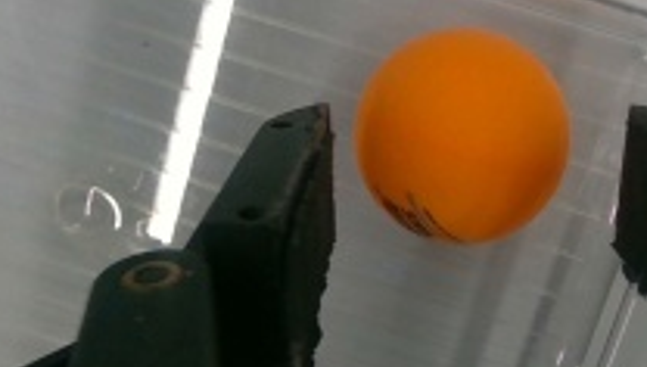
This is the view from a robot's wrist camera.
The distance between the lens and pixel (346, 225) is 0.168 m.
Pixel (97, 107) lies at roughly 0.175 m from the camera.
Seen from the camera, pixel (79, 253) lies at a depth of 0.187 m.
